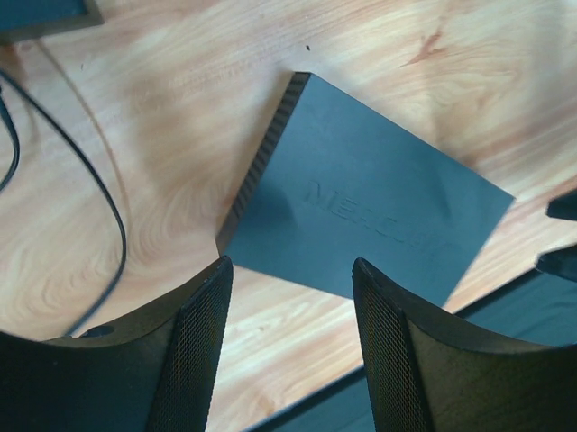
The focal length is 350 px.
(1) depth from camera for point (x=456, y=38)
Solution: approximately 19.4 cm
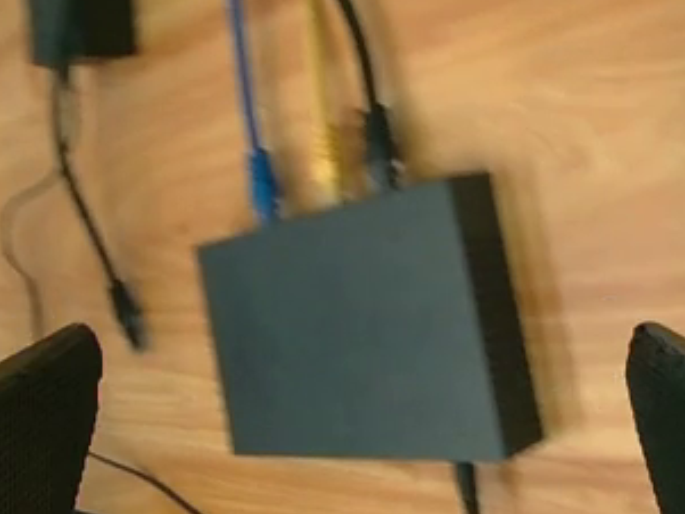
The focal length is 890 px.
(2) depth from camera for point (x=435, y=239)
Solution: approximately 30.4 cm
